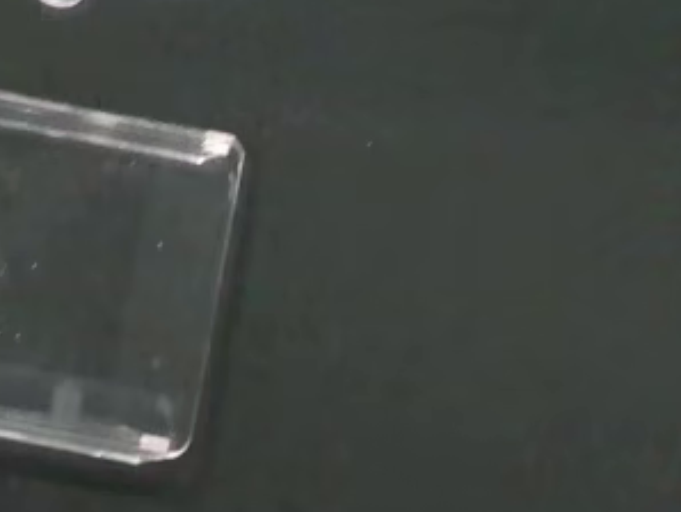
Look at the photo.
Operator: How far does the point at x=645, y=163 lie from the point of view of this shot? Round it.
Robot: Depth: 41cm.
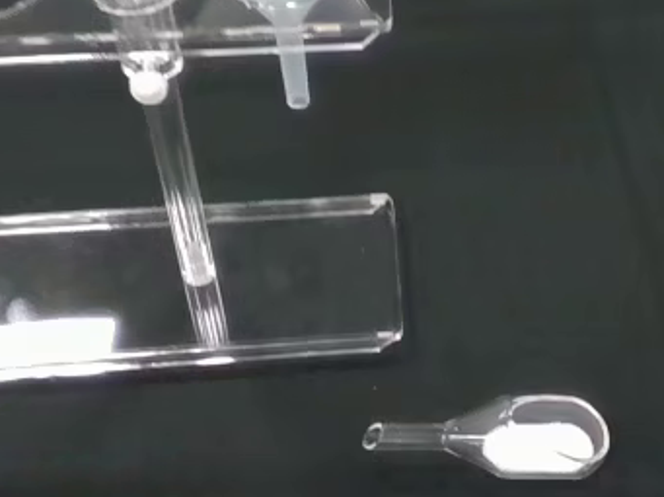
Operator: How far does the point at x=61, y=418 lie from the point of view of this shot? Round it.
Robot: Depth: 56cm.
